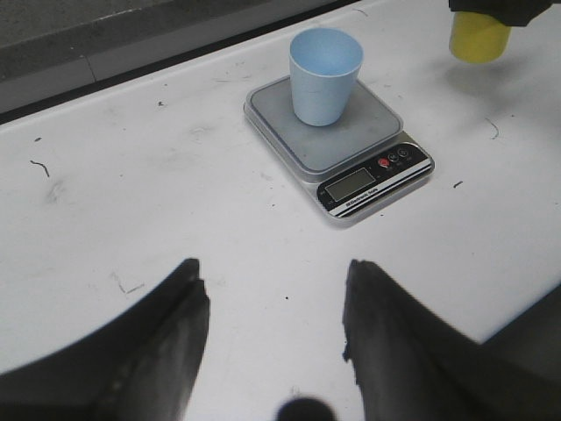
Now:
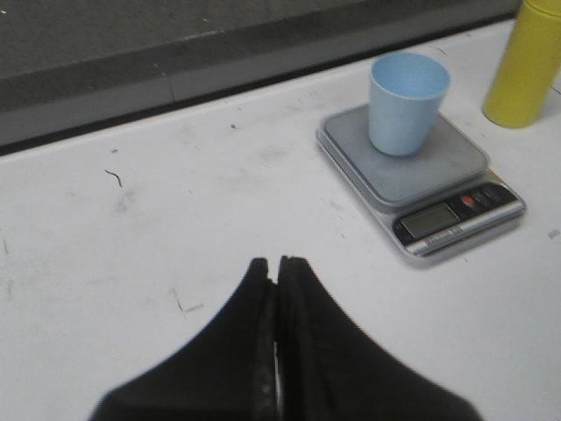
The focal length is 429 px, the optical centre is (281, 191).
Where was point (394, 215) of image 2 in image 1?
[317, 182]
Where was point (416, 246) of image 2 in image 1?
[338, 208]
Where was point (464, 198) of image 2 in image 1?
[380, 160]
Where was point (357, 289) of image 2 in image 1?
[288, 254]
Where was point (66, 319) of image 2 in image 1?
[9, 313]
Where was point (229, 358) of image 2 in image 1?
on the gripper
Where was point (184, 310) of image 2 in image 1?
[126, 292]
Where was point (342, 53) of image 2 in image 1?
[265, 21]
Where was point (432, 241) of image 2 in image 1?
[351, 202]
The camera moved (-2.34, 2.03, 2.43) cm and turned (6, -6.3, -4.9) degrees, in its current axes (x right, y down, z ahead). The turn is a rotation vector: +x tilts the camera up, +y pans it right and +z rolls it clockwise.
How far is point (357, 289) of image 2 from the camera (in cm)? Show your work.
Same point in image 1: (288, 254)
Lens distortion: small
With the camera's turn undone = (288, 254) rotated by (-6, 6.3, 4.9) degrees = (329, 304)
Shift in x = 329 - 357 = -28 px
Pixels from centre = 329 - 281 = 48 px
Depth = (focal length * move right - pixels from centre * move ahead) / shift = (429 * (-2.34) - 48 * 2.43) / (-28) = (-1003.86 - 116.64) / (-28) = -1120.5 / (-28) = 40.0 cm
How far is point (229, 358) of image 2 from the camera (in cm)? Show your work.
Same point in image 1: it moves with the camera, so can't triangulate
Depth by eye ~ 7.0 cm
